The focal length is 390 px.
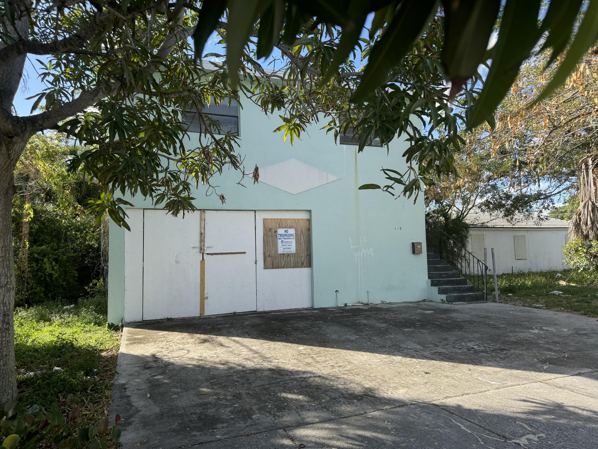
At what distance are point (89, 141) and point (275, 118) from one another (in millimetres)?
5415

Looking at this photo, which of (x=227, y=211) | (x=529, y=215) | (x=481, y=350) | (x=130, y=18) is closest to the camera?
(x=130, y=18)

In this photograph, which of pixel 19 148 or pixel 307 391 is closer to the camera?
pixel 19 148

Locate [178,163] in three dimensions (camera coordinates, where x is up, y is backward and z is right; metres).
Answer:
(1.07, -6.80, -2.13)

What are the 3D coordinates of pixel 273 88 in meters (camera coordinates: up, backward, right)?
(1.47, -4.19, -0.28)

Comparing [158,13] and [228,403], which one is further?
[228,403]

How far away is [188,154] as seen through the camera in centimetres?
436

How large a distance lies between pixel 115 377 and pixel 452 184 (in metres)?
8.88

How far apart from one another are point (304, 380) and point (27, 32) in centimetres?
382

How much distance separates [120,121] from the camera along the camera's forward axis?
277 cm

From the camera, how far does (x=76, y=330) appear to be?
5945mm

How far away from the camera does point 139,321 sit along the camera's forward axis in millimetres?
6754

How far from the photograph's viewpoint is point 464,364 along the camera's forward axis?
418 centimetres

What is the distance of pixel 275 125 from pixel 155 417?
6.05 m

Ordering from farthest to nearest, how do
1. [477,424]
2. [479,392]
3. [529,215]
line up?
[529,215] > [479,392] > [477,424]

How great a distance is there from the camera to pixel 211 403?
10.6 ft

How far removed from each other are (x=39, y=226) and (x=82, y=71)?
684cm

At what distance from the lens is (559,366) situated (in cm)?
404

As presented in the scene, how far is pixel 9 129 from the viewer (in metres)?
2.75

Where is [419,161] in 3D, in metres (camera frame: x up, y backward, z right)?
(0.37, -2.27, 0.71)

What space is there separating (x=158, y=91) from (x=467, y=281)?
844 centimetres

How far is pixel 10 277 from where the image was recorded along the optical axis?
3.05 meters
